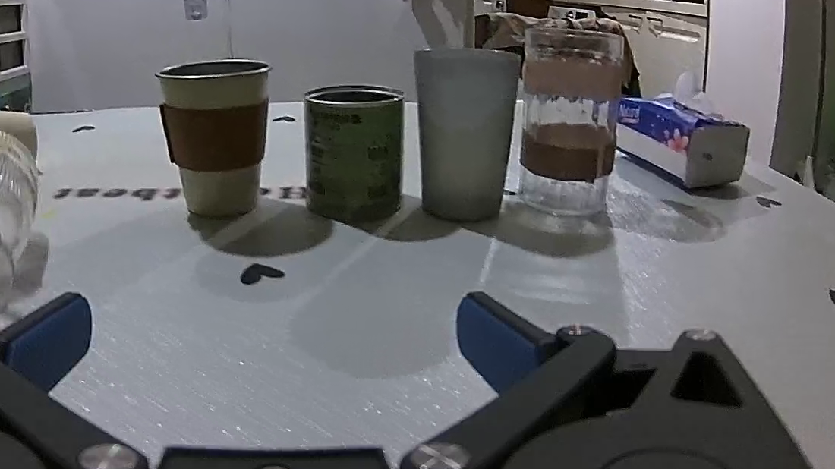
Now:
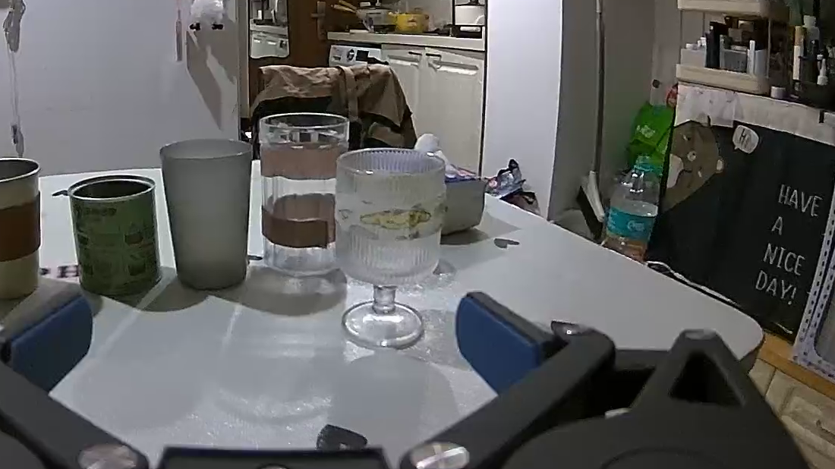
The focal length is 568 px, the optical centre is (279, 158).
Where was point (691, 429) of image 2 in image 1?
on the gripper
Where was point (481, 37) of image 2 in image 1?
[703, 2]
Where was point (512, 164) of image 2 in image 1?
hidden
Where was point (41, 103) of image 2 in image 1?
[257, 40]
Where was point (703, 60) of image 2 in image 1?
out of view
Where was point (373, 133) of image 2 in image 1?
hidden
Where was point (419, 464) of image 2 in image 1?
on the gripper
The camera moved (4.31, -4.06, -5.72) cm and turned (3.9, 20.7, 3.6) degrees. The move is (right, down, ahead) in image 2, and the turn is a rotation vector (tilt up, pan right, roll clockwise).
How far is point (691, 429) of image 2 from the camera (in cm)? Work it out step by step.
Match in image 1: it moves with the camera, so can't triangulate
Depth ≈ 5.1 cm
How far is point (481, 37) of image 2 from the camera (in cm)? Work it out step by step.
Match in image 1: (703, 2)
Lens distortion: too large to triangulate
Depth ≈ 209.6 cm
